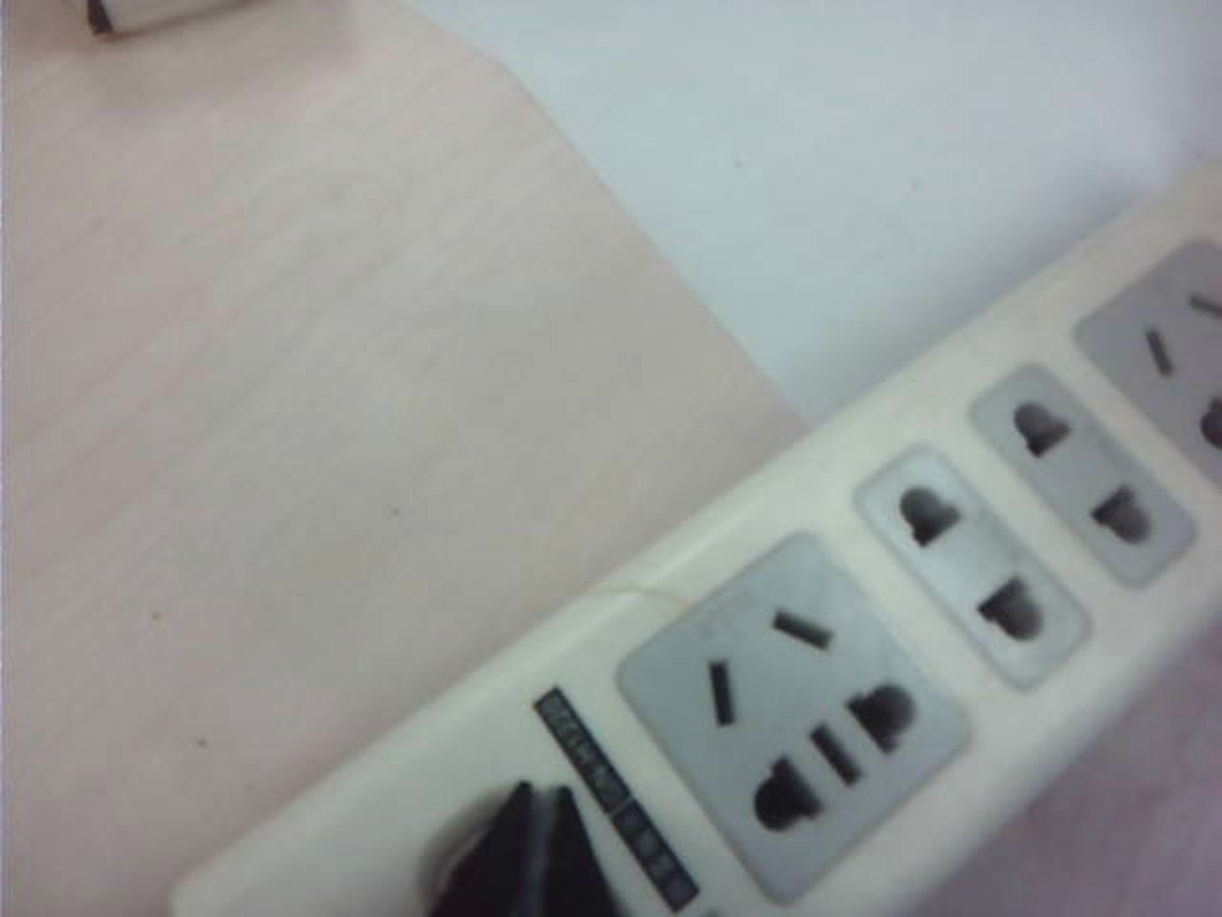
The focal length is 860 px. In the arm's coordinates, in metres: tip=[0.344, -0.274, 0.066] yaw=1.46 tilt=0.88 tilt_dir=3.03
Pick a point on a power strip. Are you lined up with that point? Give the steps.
Power strip: at (829, 682)
Going straight down, the gripper lands at: (548, 807)
Offset right in the picture ~ 0.035 m
Offset up in the picture ~ 0.016 m
Picture right, in the arm's axes = (cos(yaw), sin(yaw)) = (cos(1.46), sin(1.46)) = (0.111, 0.994)
Picture up, in the arm's axes = (-sin(yaw), cos(yaw)) = (-0.994, 0.111)
Move = offset right * picture right + offset up * picture up = 0.035 * (0.111, 0.994) + 0.016 * (-0.994, 0.111) = (-0.012, 0.037) m
New position = tip + move = (0.344, -0.274) + (-0.012, 0.037) = (0.332, -0.237) m
Distance to move = sqrt((-0.012)**2 + 0.037**2) = 0.039 m
Lined up (within 0.02 m)? 0.039 >= 0.02, so no
